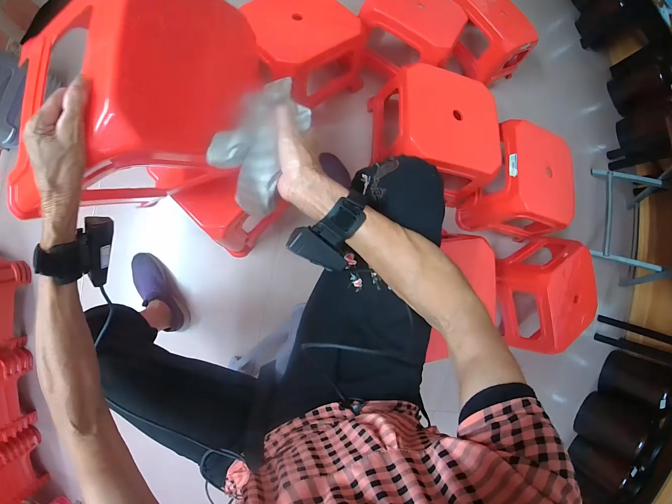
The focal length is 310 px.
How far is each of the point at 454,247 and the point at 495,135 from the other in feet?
1.030

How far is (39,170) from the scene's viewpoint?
157mm

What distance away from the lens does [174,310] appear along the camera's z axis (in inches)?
28.56

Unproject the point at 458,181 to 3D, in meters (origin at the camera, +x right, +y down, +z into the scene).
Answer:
(0.348, -0.193, 0.802)

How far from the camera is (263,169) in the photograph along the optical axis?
0.352 metres

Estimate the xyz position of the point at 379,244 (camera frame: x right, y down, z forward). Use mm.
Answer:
(49, -8, 339)

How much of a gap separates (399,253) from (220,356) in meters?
0.662

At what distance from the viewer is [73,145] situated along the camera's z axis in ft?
0.552

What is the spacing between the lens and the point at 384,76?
83.3 centimetres

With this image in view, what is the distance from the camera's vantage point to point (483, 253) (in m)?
0.603

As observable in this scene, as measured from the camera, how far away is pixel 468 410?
9.45 inches

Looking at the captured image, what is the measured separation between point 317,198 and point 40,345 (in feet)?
1.072

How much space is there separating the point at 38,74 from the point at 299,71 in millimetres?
543

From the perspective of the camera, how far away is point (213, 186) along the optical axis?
50.4cm

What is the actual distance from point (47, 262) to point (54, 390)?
0.394 ft

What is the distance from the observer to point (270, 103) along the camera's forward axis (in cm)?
33.1

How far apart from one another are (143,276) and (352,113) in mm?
791

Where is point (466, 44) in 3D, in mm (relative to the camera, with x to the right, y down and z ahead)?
(560, -802, 937)
